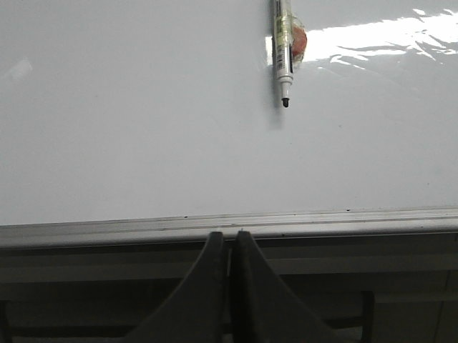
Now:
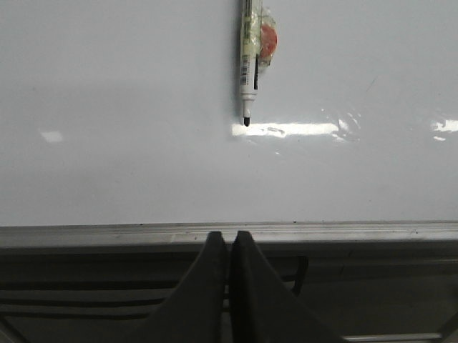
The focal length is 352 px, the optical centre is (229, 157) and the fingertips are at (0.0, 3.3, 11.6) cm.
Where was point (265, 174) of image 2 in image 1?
[310, 160]
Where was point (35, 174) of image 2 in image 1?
[88, 170]
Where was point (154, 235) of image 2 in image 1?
[199, 227]
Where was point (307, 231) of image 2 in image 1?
[363, 219]
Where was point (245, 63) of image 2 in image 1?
[280, 52]
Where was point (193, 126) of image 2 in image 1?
[235, 119]
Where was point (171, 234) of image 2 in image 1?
[216, 225]
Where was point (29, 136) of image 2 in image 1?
[89, 138]
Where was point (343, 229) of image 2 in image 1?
[404, 215]
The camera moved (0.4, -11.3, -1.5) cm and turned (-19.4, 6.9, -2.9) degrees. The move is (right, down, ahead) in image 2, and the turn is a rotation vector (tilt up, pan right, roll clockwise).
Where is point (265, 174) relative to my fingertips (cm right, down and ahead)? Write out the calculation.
Same point in image 1: (310, 160)
Lens distortion: small
With the camera's turn undone = (310, 160) rotated by (19.4, -6.9, 2.9) degrees = (272, 41)
Shift in y = 41 − 174 = -133 px
Pixels from centre = 41 − 157 = -116 px
Depth = (focal length × move down − pixels from centre × move ahead) / shift = (352 × (-11.3) − (-116) × (-1.5)) / (-133) = (-3977.6 − 174) / (-133) = -4151.6 / (-133) = 31.2 cm
Right of the camera = (x − centre x) × depth / focal length = (265 − 229) × 31.2 / 352 = 3.2 cm
Down from the camera = (y − centre y) × depth / focal length = (174 − 157) × 31.2 / 352 = 1.5 cm
Offset = (right, down, depth) − fingertips = (3.2, 1.5, 31.2) − (0.0, 3.3, 11.6) = (3.2, -1.8, 19.6) cm
Is that point where the fingertips would close? no
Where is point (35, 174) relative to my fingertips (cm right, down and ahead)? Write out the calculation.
Same point in image 1: (88, 170)
Lens distortion: small
With the camera's turn undone = (88, 170) rotated by (19.4, -6.9, 2.9) degrees = (29, 35)
Shift in y = 35 − 174 = -139 px
Pixels from centre = 35 − 157 = -122 px
Depth = (focal length × move down − pixels from centre × move ahead) / shift = (352 × (-11.3) − (-122) × (-1.5)) / (-139) = (-3977.6 − 183) / (-139) = -4160.6 / (-139) = 29.9 cm
Right of the camera ≈ -16.3 cm
Down from the camera ≈ 1.4 cm
Offset = (right, down, depth) − fingertips = (-16.3, 1.4, 29.9) − (0.0, 3.3, 11.6) = (-16.3, -1.9, 18.3) cm
Is that point where the fingertips would close? no
